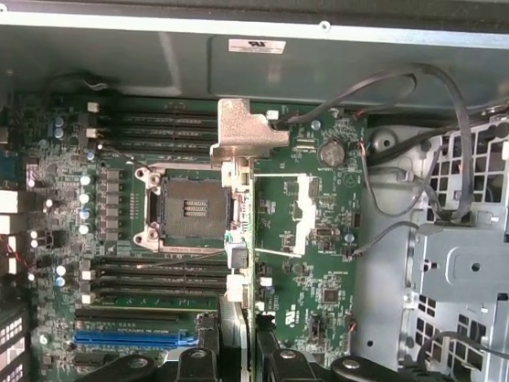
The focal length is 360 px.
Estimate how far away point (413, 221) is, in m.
0.329
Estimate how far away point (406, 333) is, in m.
0.338
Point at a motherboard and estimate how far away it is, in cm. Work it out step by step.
Pixel: (148, 238)
Edges: (27, 244), (356, 244)
Apparent size = 356 - 27 = 329 px
True size ≈ 28.0 cm
Depth = focal length × true size / apparent size = 360 × 28.0 / 329 = 30.6 cm
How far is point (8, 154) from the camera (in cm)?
29.7
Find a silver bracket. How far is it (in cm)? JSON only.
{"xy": [246, 134], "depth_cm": 12.4}
